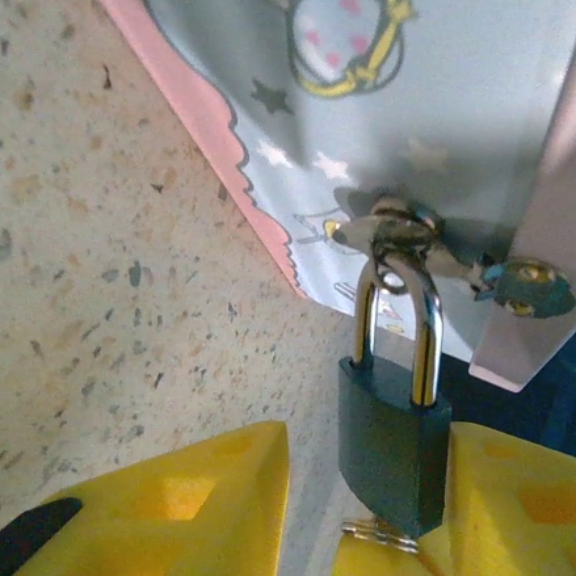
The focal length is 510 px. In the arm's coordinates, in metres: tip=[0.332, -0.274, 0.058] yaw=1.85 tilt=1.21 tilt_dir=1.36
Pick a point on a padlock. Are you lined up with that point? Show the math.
Padlock: pixel (391, 438)
Where the gripper would land if lowered straight down: (365, 447)
Offset right in the picture ≈ 0.001 m
Offset up in the picture ≈ 0.009 m
Picture right, in the arm's axes = (cos(yaw), sin(yaw)) = (cos(1.85), sin(1.85)) = (-0.276, 0.961)
Picture up, in the arm's axes = (-sin(yaw), cos(yaw)) = (-0.961, -0.276)
Move = offset right × picture right + offset up × picture up = 0.001 × (-0.276, 0.961) + 0.009 × (-0.961, -0.276) = (-0.009, -0.002) m
New position = tip + move = (0.332, -0.274) + (-0.009, -0.002) = (0.323, -0.276) m
Distance to move = √((-0.009)² + (-0.002)²) = 0.009 m
Lined up (within 0.02 m)? 0.009 < 0.02, so yes
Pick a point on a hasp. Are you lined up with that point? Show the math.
Hasp: pixel (391, 227)
Where the gripper would land if lowered straight down: (365, 447)
Offset right in the picture ≈ 0.023 m
Offset up in the picture ≈ 0.035 m
Picture right, in the arm's axes = (cos(yaw), sin(yaw)) = (cos(1.85), sin(1.85)) = (-0.276, 0.961)
Picture up, in the arm's axes = (-sin(yaw), cos(yaw)) = (-0.961, -0.276)
Move = offset right × picture right + offset up × picture up = 0.023 × (-0.276, 0.961) + 0.035 × (-0.961, -0.276) = (-0.040, 0.012) m
New position = tip + move = (0.332, -0.274) + (-0.040, 0.012) = (0.292, -0.262) m
Distance to move = √((-0.040)² + 0.012²) = 0.042 m
Lined up (within 0.02 m)? 0.042 ≥ 0.02, so no
